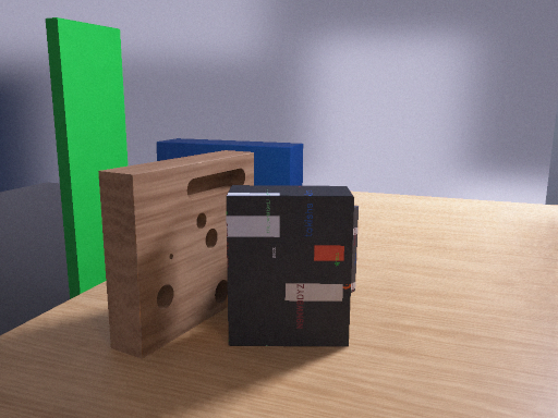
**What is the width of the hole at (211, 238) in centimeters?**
about 2 cm

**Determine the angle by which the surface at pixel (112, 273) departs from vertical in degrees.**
about 0°

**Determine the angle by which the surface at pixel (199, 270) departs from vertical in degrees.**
about 0°

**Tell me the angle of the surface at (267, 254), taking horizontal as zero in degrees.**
about 90°

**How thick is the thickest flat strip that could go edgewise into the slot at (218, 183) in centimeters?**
about 2 cm

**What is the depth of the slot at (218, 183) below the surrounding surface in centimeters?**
about 2 cm

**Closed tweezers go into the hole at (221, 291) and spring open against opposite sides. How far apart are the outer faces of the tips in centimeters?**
about 3 cm

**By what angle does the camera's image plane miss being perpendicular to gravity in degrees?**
about 77°

